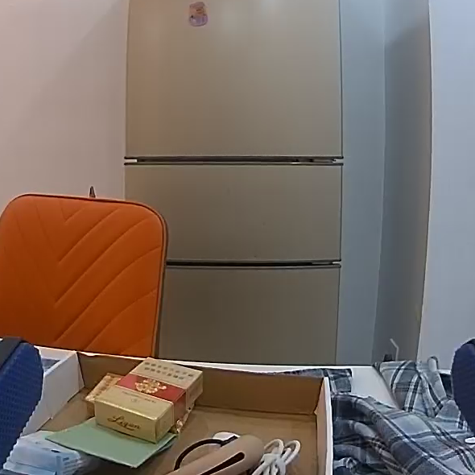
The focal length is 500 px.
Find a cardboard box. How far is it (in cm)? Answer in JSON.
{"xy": [286, 407], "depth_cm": 41.7}
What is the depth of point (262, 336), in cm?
118.9
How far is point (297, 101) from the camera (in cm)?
115.0
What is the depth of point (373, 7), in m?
1.645
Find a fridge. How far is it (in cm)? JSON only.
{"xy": [232, 8], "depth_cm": 113.4}
